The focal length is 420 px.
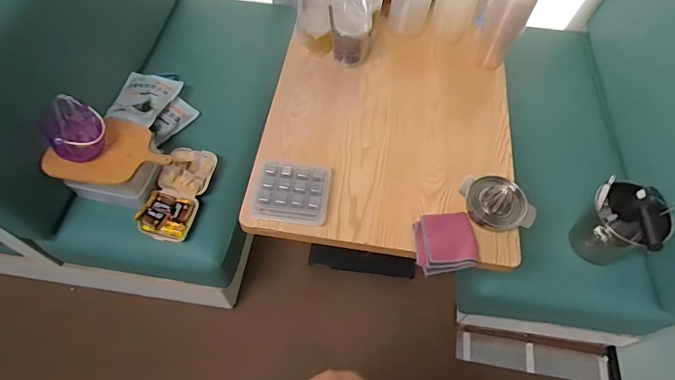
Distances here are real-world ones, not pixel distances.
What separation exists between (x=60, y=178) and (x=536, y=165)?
4.615 feet

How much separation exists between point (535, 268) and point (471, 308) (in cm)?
22.3

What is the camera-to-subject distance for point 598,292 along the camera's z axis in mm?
1228

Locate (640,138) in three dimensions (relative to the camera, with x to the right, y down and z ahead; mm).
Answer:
(936, -160, 1310)

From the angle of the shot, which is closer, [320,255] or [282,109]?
[282,109]

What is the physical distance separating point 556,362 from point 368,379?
68.4 cm

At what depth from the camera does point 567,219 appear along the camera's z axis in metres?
1.23

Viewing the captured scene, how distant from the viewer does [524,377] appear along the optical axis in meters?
1.48

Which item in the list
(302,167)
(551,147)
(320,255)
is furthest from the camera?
(320,255)

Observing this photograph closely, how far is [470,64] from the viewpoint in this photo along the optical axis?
3.997 ft

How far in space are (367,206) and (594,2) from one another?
1.29m

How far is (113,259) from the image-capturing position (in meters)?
1.54

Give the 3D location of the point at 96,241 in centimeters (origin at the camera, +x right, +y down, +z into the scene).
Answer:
(-83.1, 17.6, 146.1)

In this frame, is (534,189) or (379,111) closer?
(379,111)

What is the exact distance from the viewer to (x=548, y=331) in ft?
4.95

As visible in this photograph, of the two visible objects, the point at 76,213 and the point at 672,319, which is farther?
the point at 76,213

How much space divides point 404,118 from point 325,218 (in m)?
0.36

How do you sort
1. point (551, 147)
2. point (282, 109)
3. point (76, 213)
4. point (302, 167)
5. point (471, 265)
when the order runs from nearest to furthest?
point (471, 265)
point (302, 167)
point (282, 109)
point (551, 147)
point (76, 213)

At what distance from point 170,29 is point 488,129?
4.758 ft

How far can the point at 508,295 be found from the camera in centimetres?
128.0

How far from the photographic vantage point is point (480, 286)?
50.47 inches

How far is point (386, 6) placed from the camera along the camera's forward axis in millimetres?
1173

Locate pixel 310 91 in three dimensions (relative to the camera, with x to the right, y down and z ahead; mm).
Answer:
(-72, -264, 1141)
